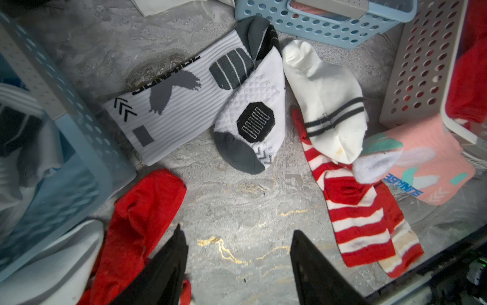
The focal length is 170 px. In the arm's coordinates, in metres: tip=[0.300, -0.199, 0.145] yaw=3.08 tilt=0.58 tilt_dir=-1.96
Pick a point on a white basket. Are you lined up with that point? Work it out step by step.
White basket: at (416, 94)
Going straight down, the gripper lands at: (219, 193)
Offset right in the picture ≈ 0.265 m
Offset up in the picture ≈ 0.125 m
Picture right, in the arm's axes = (cos(yaw), sin(yaw)) = (cos(3.08), sin(3.08)) = (-0.998, 0.062)
Picture up, in the arm's axes = (-sin(yaw), cos(yaw)) = (-0.062, -0.998)
Move = offset right · picture right + offset up · picture up = 0.265 · (-0.998, 0.062) + 0.125 · (-0.062, -0.998) = (-0.272, -0.108) m
New position = tip + move = (0.300, -0.199) + (-0.272, -0.108) = (0.028, -0.307) m
Length of the move = √((-0.272)² + (-0.108)²) = 0.293 m
Lined up (within 0.02 m)? 0.293 ≥ 0.02, so no
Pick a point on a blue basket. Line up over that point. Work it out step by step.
Blue basket: at (344, 32)
Going straight down, the gripper lands at: (219, 193)
Offset right in the picture ≈ 0.165 m
Offset up in the picture ≈ 0.204 m
Picture right, in the arm's axes = (cos(yaw), sin(yaw)) = (cos(3.08), sin(3.08)) = (-0.998, 0.062)
Picture up, in the arm's axes = (-sin(yaw), cos(yaw)) = (-0.062, -0.998)
Move = offset right · picture right + offset up · picture up = 0.165 · (-0.998, 0.062) + 0.204 · (-0.062, -0.998) = (-0.177, -0.193) m
New position = tip + move = (0.300, -0.199) + (-0.177, -0.193) = (0.123, -0.392) m
Length of the move = √((-0.177)² + (-0.193)²) = 0.262 m
Lined up to begin with (within 0.02 m)? 0.262 ≥ 0.02, so no
